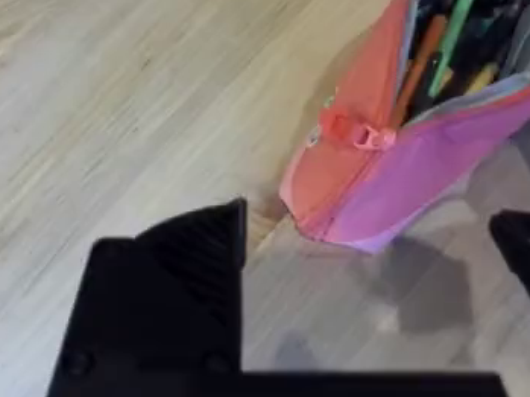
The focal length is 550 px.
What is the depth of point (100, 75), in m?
0.40
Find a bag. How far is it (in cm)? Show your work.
Pixel: (377, 165)
Endpoints: (368, 38), (498, 142)
Size in the image = √((498 − 368)² + (142 − 38)²) = 166 px
True size ≈ 9.3 cm
Depth = focal length × true size / size in the image = 550 × 9.3 / 166 = 30.8 cm
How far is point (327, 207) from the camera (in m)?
0.31
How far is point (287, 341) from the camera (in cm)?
34.9
